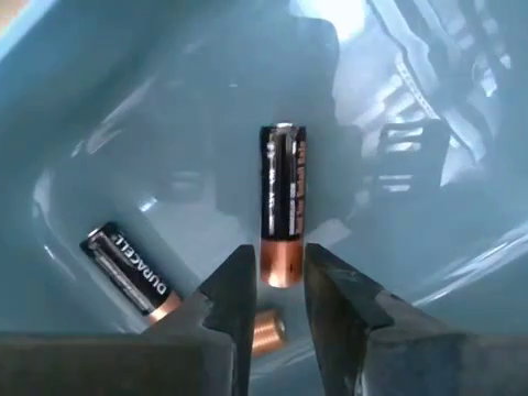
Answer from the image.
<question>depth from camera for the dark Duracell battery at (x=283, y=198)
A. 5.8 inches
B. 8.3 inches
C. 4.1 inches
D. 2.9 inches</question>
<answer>C.</answer>
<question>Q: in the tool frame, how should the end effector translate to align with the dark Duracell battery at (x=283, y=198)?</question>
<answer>Right: 0.1 inches; up: 0.8 inches.</answer>
